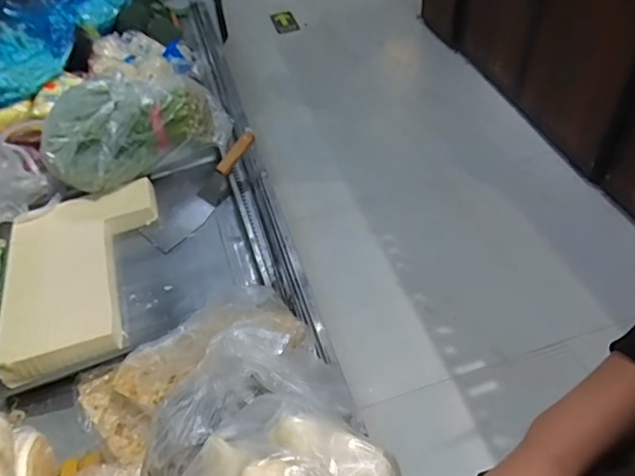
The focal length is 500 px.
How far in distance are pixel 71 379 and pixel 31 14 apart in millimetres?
1109

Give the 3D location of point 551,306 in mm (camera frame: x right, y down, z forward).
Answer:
(807, 236, 1736)

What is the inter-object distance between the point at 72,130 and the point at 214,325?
0.635 meters

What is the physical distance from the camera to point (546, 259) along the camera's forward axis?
1.842 meters

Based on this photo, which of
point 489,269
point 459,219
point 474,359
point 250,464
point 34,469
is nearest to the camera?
point 250,464

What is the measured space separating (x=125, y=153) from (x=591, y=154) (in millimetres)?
1825

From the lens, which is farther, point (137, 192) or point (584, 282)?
point (584, 282)

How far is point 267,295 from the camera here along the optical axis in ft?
3.023

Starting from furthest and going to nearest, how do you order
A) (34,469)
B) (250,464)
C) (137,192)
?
(137,192) → (34,469) → (250,464)

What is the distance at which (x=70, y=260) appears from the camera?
44.26 inches

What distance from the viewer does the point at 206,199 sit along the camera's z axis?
49.41 inches

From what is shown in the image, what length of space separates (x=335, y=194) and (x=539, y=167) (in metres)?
0.916

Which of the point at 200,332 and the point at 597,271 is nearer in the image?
the point at 200,332

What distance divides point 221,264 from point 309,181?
1053 millimetres

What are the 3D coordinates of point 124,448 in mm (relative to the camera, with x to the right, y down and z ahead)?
(-323, 352, 844)

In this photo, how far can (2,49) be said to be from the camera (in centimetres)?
133.0

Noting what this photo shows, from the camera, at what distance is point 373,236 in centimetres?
202.7

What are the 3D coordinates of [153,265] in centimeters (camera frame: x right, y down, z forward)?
(-37.6, 6.4, 115.2)

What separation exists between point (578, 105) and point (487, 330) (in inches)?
38.38

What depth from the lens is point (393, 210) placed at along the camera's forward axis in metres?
2.132

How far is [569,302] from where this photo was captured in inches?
68.16

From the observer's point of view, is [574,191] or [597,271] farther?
[574,191]

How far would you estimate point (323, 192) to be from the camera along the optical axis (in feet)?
6.915
